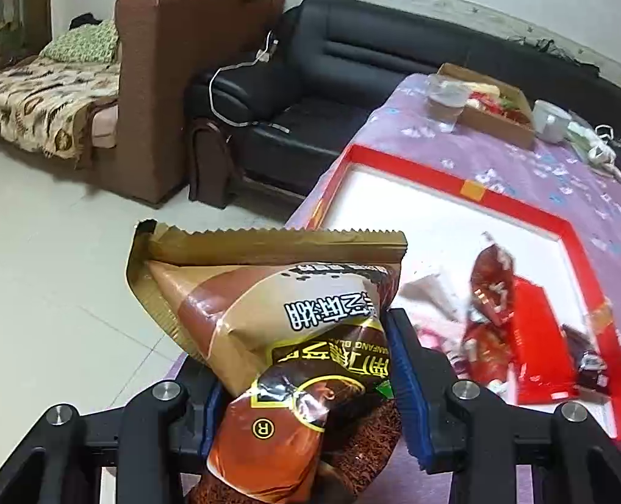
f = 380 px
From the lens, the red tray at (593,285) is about 27.1 cm away.
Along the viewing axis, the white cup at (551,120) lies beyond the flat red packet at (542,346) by 35.6 cm.
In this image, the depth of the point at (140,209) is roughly 144.2 cm.
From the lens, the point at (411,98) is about 61.6 cm away.
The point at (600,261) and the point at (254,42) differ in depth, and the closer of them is the point at (600,261).
